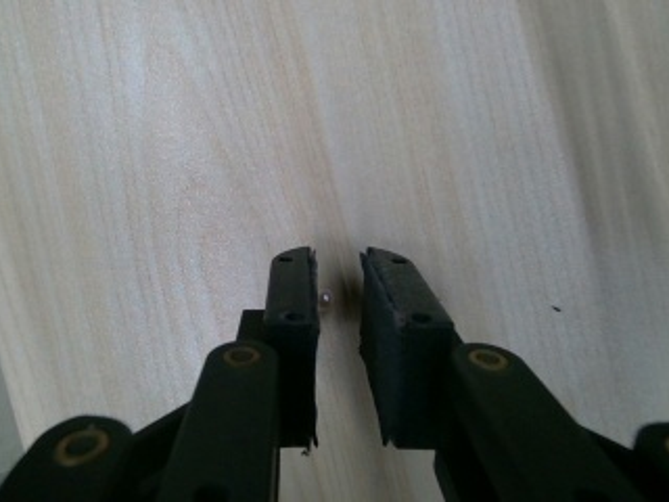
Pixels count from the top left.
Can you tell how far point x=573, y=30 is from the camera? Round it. 4 inches
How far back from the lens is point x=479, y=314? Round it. 5 inches
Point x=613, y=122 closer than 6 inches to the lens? yes
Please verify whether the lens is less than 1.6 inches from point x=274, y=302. no
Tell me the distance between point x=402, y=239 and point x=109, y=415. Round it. 4 inches
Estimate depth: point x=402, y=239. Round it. 5 inches
